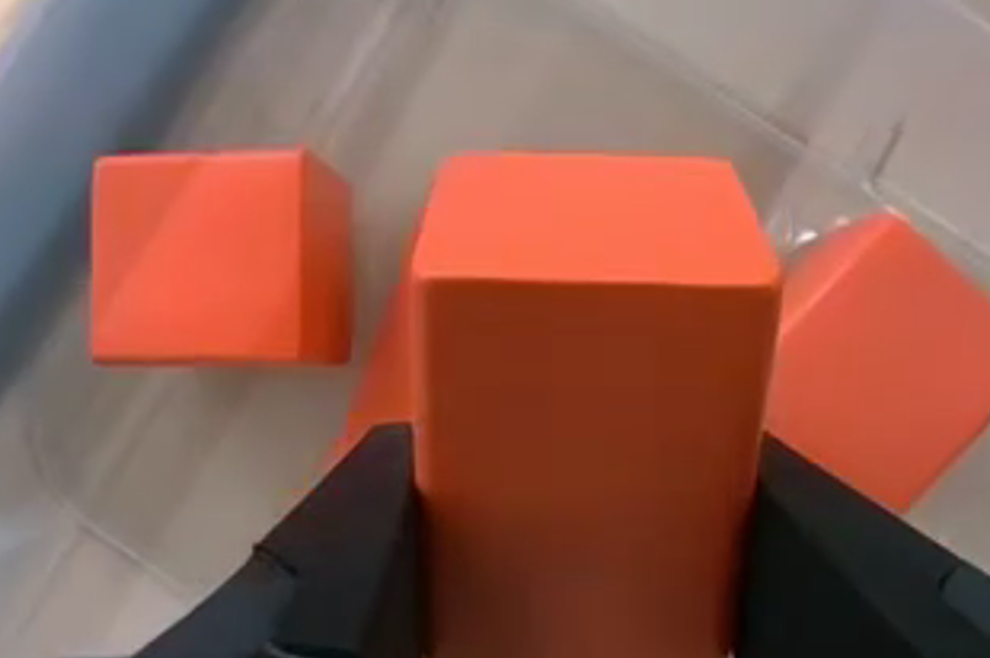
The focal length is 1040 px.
### If a vertical line is drawn on the image halfway between the red-orange block at (x=221, y=228) and the red-orange bar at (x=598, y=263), is the red-orange bar to its right or left?
right

### Which way should the wrist camera pan, left or right, to bring the red-orange block at (x=221, y=228) to the middle of the image?
left

### Comparing closeness to the camera, which of these claims is accurate: the red-orange bar is nearer or the red-orange block at (x=221, y=228) is nearer?
the red-orange bar is nearer

